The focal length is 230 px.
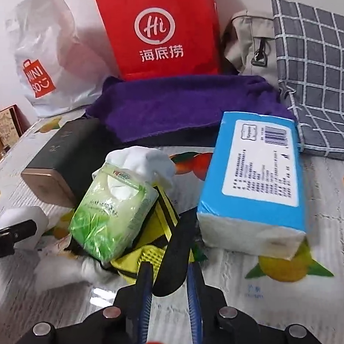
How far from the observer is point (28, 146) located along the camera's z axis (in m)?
0.456

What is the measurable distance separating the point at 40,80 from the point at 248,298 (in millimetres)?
569

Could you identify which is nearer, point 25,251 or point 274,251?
point 274,251

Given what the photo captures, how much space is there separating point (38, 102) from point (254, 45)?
53.0 centimetres

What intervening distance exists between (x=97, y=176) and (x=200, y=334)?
0.169 meters

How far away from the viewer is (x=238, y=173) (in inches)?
7.61

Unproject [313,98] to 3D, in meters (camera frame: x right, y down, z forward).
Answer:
(0.251, -0.144, 0.340)

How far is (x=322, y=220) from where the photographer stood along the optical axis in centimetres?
20.3

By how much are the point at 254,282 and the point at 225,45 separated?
0.477m

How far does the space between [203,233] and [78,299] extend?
0.141 m

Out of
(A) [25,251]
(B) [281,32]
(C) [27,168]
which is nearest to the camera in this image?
(A) [25,251]

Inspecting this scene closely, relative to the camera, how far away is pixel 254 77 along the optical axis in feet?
1.343

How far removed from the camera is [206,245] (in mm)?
206

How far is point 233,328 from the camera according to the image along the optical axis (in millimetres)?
61

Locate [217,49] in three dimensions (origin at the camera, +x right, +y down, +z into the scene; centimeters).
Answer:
(9.5, -26.4, 42.8)

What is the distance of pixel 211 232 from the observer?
0.186 meters

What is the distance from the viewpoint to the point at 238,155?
210mm

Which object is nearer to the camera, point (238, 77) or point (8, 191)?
point (8, 191)

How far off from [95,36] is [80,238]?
22.89 inches

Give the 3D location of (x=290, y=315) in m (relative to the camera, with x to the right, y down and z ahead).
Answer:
(0.100, 0.115, 0.143)

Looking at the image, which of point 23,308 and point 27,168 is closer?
point 23,308

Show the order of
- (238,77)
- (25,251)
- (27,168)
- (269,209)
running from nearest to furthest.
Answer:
(269,209), (25,251), (27,168), (238,77)

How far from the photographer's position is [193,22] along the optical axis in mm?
384
